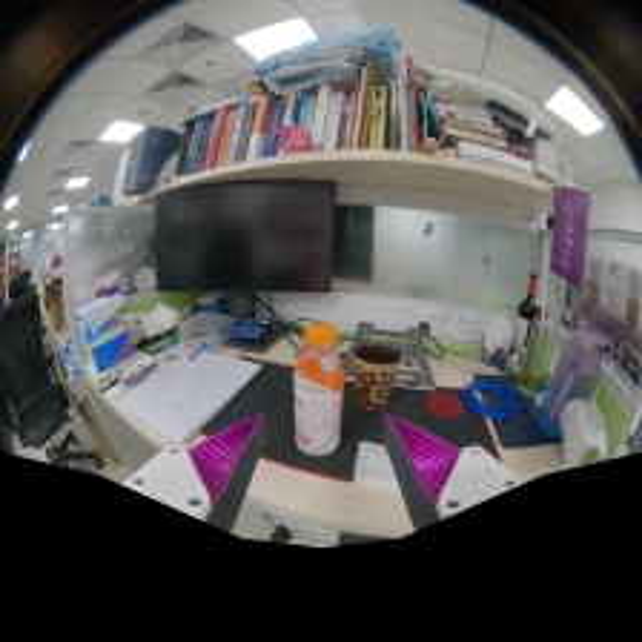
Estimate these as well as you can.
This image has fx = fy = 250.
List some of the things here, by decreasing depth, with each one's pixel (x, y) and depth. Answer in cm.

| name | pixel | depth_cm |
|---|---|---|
| black monitor | [276, 236] | 64.8 |
| book | [242, 150] | 52.7 |
| book | [219, 121] | 50.7 |
| black desk mat | [267, 394] | 47.8 |
| book | [262, 113] | 47.8 |
| book | [333, 124] | 45.3 |
| book | [319, 124] | 45.3 |
| red round coaster | [445, 405] | 43.3 |
| blue coiled cable | [517, 402] | 40.1 |
| brown floral mug | [374, 365] | 40.0 |
| orange juice bottle | [319, 374] | 28.9 |

